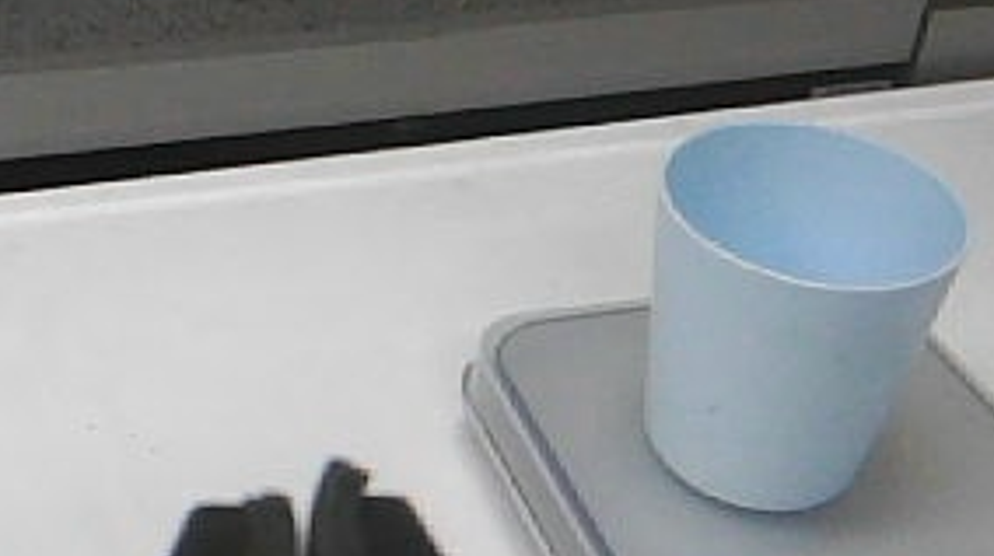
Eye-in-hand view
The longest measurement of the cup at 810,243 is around 9.9 cm.
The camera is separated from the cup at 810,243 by 45.6 cm.
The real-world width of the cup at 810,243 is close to 6.4 cm.
